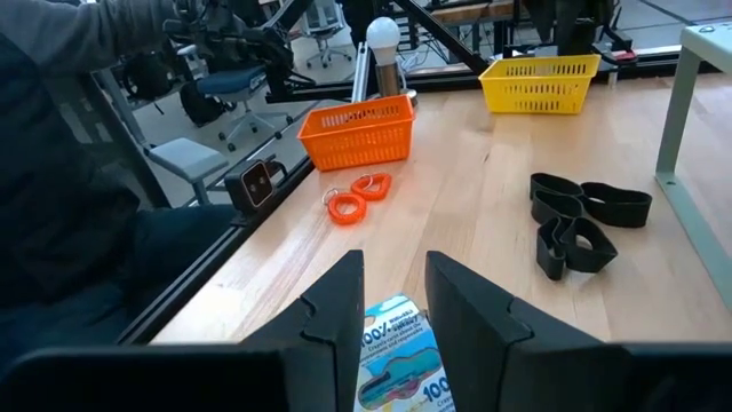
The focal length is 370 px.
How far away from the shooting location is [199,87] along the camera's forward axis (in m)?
3.106

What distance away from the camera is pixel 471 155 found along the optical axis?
0.471 m

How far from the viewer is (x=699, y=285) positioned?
252 millimetres

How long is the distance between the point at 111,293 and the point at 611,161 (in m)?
0.688

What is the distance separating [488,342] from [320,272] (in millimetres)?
275

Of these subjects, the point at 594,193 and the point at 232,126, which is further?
the point at 232,126

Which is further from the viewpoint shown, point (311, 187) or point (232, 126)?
point (232, 126)

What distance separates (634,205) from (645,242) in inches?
1.20

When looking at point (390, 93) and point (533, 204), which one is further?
point (390, 93)

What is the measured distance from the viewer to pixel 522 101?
1.780ft

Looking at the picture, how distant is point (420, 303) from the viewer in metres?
0.281

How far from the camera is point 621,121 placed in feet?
1.567

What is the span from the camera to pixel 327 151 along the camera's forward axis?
1.577ft

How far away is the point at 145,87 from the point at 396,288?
12.749 ft

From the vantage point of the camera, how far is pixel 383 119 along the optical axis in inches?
21.76

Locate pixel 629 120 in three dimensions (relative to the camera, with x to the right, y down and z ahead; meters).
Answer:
(0.341, -0.106, 0.474)

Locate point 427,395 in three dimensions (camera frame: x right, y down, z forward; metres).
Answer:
(0.022, 0.069, 0.132)

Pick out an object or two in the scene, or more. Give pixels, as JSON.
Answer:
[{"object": "printed packet", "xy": [394, 350]}]
